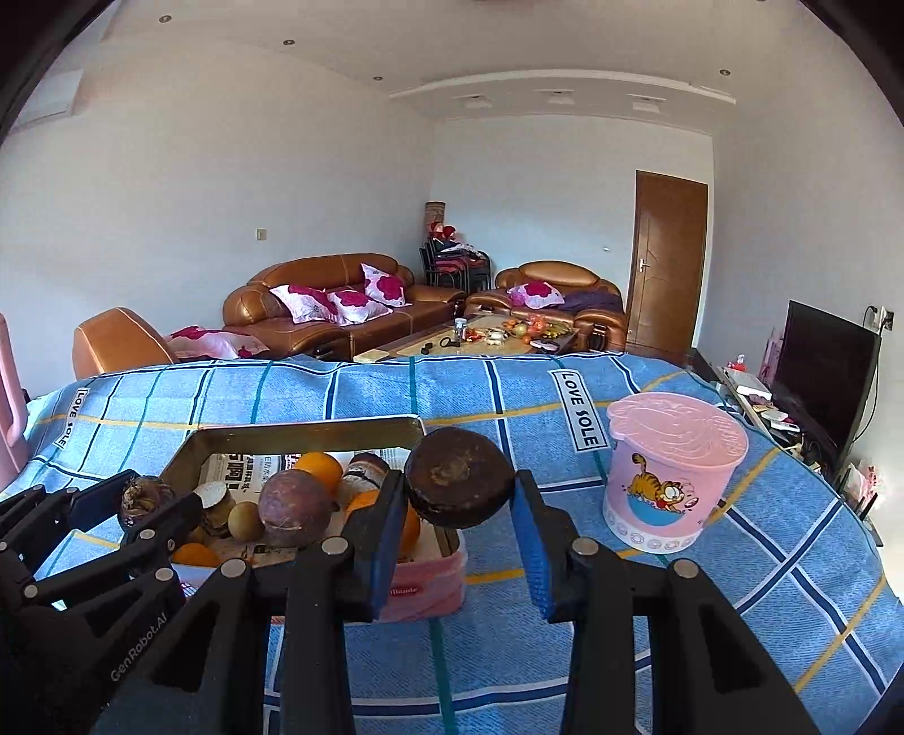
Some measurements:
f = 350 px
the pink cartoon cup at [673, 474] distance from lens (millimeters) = 167
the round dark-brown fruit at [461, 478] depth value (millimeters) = 110
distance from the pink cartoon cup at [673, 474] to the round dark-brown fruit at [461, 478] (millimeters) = 137
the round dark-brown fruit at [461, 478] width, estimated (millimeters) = 35
